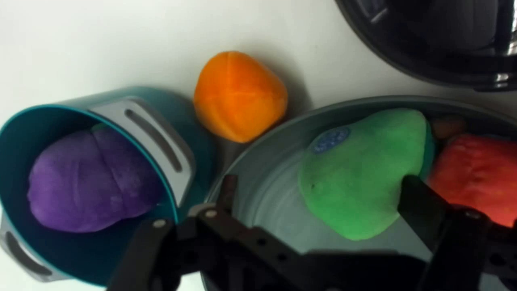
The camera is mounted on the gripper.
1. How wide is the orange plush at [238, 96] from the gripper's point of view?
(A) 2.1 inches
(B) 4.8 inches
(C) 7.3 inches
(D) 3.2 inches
A
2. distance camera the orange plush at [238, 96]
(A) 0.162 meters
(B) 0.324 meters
A
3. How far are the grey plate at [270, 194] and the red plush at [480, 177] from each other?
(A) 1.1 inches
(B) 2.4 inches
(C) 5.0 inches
C
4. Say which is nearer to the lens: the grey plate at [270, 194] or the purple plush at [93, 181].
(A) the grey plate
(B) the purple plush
B
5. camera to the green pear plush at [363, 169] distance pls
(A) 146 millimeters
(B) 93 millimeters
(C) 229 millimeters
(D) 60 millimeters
A
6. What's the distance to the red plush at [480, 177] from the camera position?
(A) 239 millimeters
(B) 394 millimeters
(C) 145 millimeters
C
